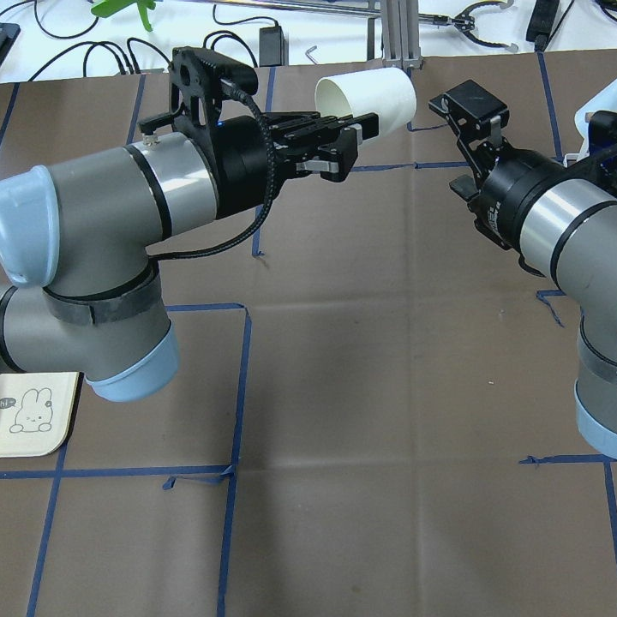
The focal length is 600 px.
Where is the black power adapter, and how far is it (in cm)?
(273, 42), 121.6 cm
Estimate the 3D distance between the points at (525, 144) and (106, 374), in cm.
74.8
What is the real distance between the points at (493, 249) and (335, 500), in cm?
42.8
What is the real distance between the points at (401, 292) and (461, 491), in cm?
29.5
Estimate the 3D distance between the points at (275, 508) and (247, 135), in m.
0.496
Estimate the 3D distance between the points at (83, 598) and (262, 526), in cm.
23.2
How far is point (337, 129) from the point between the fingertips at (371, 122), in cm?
5.6
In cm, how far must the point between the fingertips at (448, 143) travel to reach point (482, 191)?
12.6
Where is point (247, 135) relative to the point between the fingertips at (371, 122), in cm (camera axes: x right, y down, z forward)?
-9.4, 4.4, -10.9
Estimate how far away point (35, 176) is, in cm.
40.5
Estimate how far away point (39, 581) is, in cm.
75.0
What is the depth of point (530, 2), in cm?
122.4
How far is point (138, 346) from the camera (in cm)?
47.3
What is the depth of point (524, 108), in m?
1.021
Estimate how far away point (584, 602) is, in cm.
71.1
